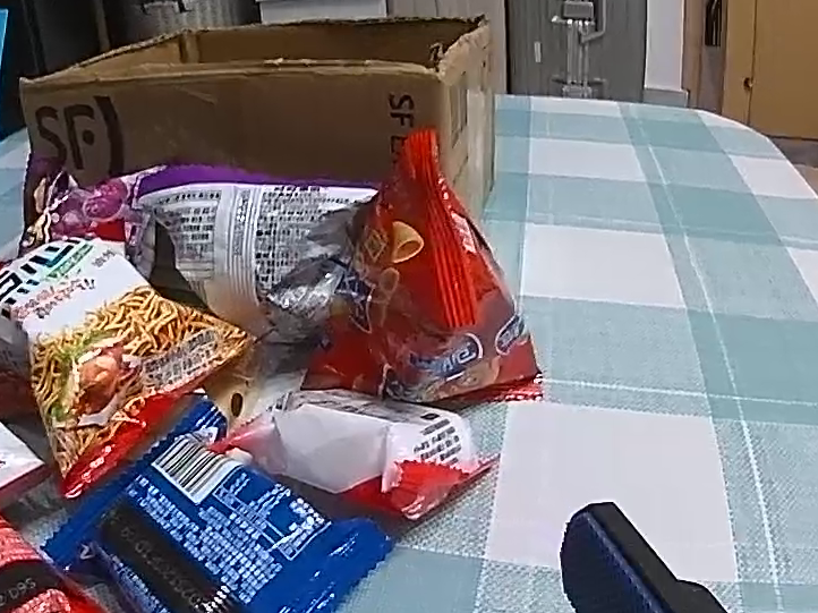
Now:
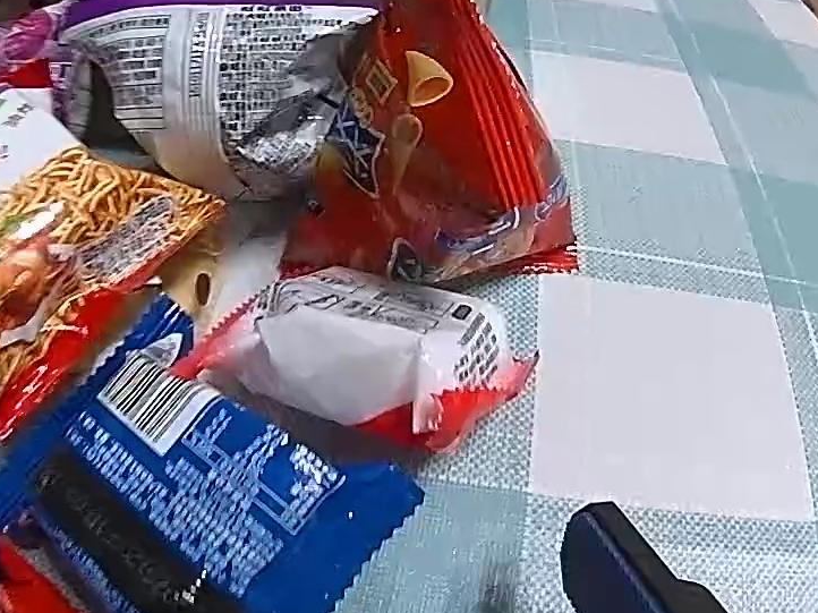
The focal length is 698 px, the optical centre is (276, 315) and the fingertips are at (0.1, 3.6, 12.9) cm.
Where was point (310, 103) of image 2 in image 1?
[326, 264]
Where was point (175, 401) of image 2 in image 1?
[209, 468]
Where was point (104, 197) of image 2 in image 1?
[165, 325]
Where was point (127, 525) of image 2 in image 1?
[166, 551]
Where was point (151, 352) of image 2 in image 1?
[193, 437]
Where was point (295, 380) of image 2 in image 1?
[299, 457]
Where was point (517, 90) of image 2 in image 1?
[472, 246]
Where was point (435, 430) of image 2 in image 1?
[397, 487]
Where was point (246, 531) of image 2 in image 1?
[254, 555]
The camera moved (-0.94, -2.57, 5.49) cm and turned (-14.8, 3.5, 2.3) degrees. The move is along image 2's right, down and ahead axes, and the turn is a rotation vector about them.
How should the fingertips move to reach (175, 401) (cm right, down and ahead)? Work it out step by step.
Match in image 1: (209, 468)
Lens distortion: small
Without the rotation = (209, 468) rotated by (14.8, -3.5, -2.3) degrees = (170, 289)
Disparity in y = 289 - 401 = -112 px
Pixels from centre = 289 - 315 = -26 px
Depth = (focal length × move down - pixels from centre × move ahead) / disparity = (698 × (-2.57) - (-26) × 5.49) / (-112) = (-1793.86 - (-142.74)) / (-112) = -1651.12 / (-112) = 14.7 cm
Right of the camera = (x - centre x) × depth / focal length = (175 - 276) × 14.7 / 698 = -2.1 cm
Down from the camera = (y - centre y) × depth / focal length = (401 - 315) × 14.7 / 698 = 1.8 cm
Offset = (right, down, depth) - fingertips = (-2.1, 1.8, 14.7) - (0.1, 3.6, 12.9) = (-2.2, -1.8, 1.8) cm
Would the fingertips close on that exact spot? no
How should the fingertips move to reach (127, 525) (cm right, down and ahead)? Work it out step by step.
Match in image 1: (166, 551)
Lens distortion: small
Without the rotation = (166, 551) rotated by (14.8, -3.5, -2.3) degrees = (134, 369)
Disparity in y = 369 - 525 = -156 px
Pixels from centre = 369 - 315 = 54 px
Depth = (focal length × move down - pixels from centre × move ahead) / disparity = (698 × (-2.57) - 54 × 5.49) / (-156) = (-1793.86 - 296.46) / (-156) = -2090.32 / (-156) = 13.4 cm
Right of the camera ≈ -3.0 cm
Down from the camera ≈ 4.2 cm
Offset = (right, down, depth) - fingertips = (-3.0, 4.2, 13.4) - (0.1, 3.6, 12.9) = (-3.1, 0.6, 0.5) cm
Would the fingertips close on that exact spot? maybe
